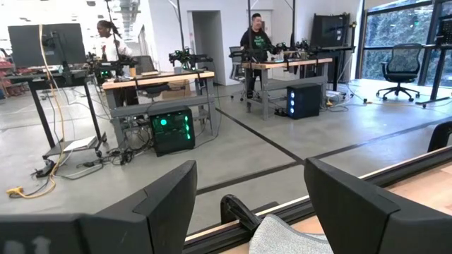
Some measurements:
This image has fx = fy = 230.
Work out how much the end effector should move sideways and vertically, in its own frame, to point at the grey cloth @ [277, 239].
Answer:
The gripper should go 2.0 inches right and 6.7 inches down.
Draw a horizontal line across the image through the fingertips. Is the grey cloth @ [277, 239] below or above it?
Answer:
The grey cloth @ [277, 239] appears below the fingertips in the image.
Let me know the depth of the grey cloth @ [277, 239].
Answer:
It's 11.1 inches away.
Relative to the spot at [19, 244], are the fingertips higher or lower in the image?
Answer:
The fingertips are higher in the image.
